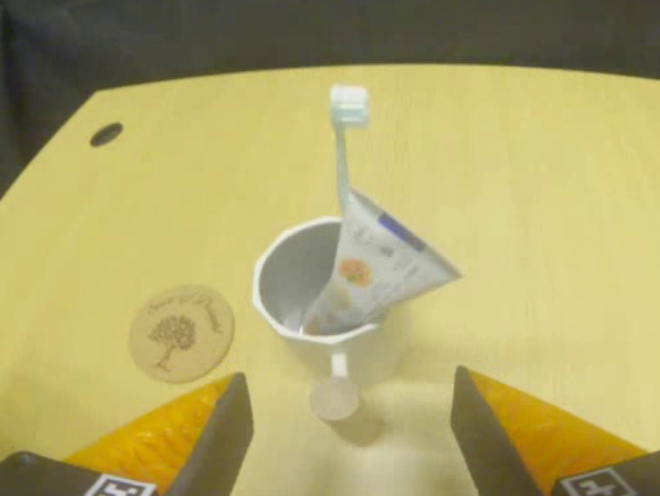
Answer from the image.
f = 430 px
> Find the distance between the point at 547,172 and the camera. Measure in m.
0.323 m
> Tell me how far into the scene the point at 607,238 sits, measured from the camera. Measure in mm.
268 mm
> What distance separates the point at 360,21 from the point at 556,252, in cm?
47.6 cm
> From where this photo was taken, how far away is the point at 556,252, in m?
0.268 m
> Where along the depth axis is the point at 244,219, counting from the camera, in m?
0.329 m
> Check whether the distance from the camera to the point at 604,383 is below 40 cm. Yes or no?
yes
